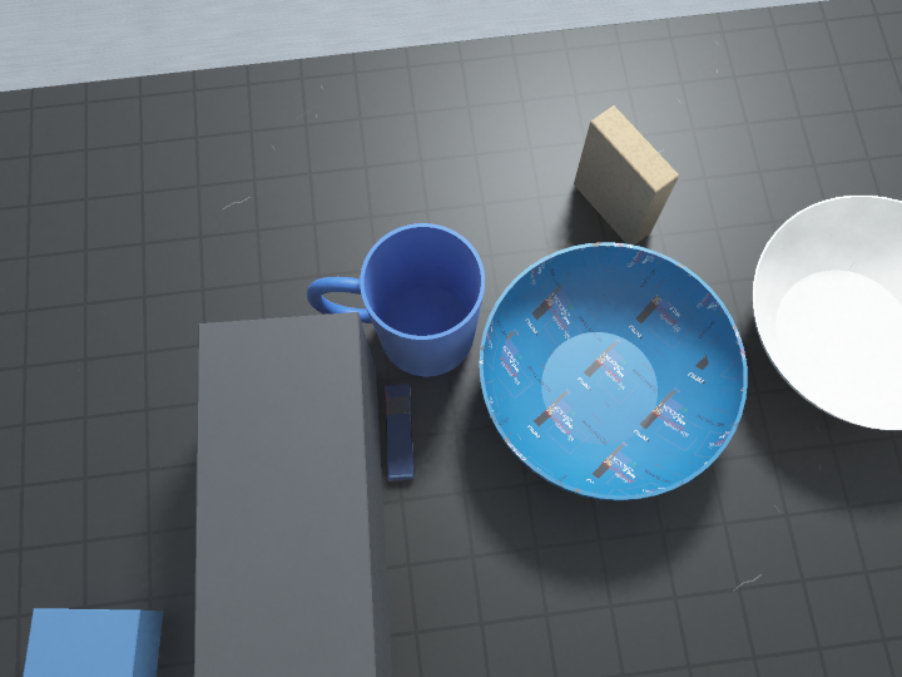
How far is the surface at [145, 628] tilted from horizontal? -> 90°
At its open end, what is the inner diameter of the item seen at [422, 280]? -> 7 centimetres
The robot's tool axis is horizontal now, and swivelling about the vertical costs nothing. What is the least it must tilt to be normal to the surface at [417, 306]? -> 90°
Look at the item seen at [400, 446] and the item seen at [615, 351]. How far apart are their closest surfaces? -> 6 centimetres
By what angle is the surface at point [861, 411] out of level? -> 54°
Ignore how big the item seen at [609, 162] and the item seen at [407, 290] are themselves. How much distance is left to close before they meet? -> 12 centimetres
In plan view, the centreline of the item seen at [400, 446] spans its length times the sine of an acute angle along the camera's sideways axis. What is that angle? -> 3°
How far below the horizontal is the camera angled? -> 72°
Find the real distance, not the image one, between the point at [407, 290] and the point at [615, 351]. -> 16 centimetres
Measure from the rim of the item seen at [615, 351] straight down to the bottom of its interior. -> 5 centimetres
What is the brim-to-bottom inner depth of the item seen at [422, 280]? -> 9 centimetres
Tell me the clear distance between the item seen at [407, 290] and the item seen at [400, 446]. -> 1 centimetre
